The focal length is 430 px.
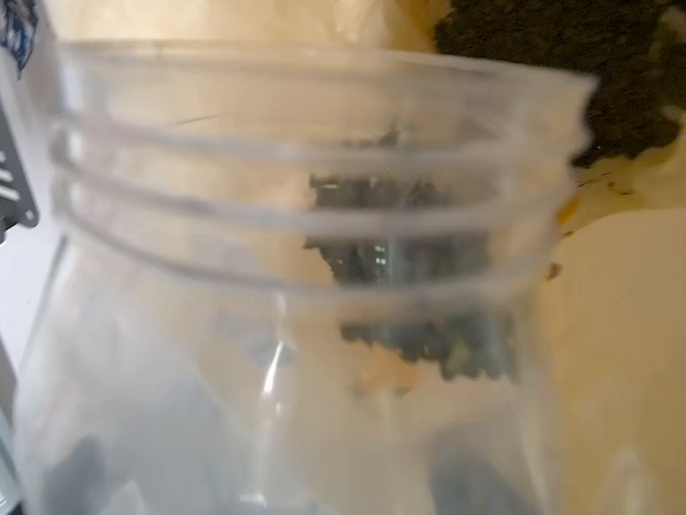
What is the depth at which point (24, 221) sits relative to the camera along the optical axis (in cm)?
26.5

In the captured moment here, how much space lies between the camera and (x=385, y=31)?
318mm

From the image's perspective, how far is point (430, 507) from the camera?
0.09 meters

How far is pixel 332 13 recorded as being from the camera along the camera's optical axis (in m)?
0.28

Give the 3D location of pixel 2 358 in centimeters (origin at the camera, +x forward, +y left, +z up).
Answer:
(43.2, 37.3, -10.6)

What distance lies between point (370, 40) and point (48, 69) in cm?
30.1

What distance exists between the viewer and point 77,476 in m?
0.08

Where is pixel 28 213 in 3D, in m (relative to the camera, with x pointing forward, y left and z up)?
(0.263, 0.215, 0.027)

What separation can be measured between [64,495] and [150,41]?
0.614 feet

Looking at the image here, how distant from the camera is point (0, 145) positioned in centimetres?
22.5

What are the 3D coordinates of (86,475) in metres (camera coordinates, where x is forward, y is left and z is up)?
(0.085, 0.052, -0.041)

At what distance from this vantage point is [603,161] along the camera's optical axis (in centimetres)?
31.9

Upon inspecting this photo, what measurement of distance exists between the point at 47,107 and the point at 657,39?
0.47 meters

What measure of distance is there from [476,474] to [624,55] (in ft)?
0.94

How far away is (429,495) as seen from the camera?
90mm

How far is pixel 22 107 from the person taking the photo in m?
0.35
